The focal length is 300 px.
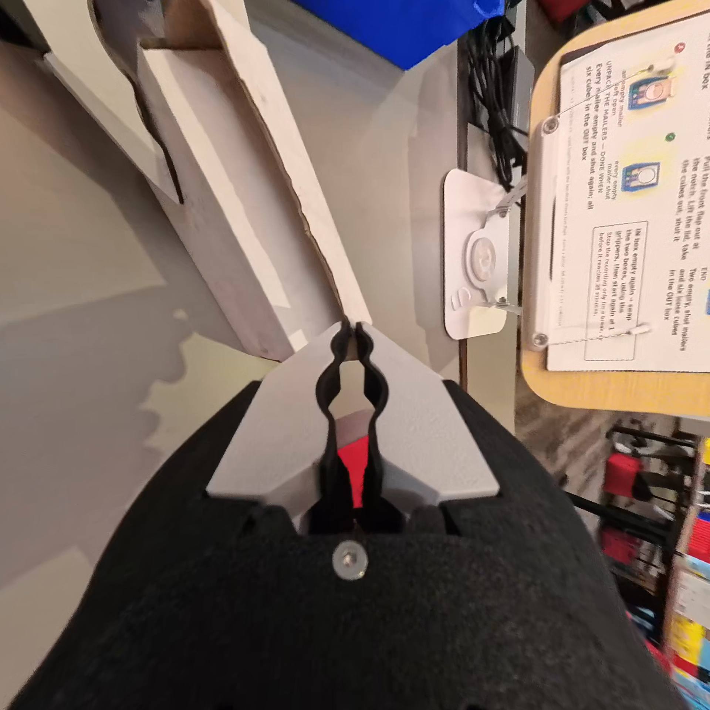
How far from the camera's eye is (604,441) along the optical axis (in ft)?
11.011

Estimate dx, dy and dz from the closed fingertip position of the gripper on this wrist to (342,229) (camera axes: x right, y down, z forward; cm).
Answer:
(-1.2, -11.1, 14.7)

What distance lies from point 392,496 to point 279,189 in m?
0.148

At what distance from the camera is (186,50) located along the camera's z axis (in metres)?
0.127

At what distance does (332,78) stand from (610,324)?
13.85 inches

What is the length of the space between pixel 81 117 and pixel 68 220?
0.206ft

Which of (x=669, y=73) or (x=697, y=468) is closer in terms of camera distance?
(x=669, y=73)

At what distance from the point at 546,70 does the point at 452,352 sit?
305mm

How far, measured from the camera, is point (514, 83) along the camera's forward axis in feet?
1.392

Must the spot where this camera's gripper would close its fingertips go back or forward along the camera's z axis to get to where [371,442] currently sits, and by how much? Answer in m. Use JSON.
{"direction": "back", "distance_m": 0.077}

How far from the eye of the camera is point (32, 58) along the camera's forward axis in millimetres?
167

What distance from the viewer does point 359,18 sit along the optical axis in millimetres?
264

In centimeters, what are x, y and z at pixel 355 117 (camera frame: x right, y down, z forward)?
(0.1, -23.7, 29.7)

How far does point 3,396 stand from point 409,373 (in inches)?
9.19

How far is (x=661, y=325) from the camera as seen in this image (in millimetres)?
274

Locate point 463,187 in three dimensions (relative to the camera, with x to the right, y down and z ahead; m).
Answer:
(0.147, -0.227, 0.404)

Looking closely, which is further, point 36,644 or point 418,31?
point 418,31

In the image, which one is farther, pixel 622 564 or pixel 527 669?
pixel 622 564

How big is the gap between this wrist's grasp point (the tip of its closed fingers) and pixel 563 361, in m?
0.262

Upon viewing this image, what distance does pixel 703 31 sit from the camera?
230 millimetres

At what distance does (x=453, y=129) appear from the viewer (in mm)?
387

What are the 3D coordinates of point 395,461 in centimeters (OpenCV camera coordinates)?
(1.0, 2.5, 7.0)

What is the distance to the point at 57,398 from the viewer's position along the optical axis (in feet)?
0.609

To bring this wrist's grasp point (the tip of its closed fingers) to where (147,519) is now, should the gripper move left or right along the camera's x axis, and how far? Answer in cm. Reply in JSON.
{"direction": "left", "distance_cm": 4.0}

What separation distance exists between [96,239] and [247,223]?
0.406ft

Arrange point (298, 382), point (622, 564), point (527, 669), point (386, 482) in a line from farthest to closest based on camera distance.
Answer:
point (622, 564)
point (298, 382)
point (386, 482)
point (527, 669)

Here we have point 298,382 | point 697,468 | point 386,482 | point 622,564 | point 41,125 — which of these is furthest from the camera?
point 622,564
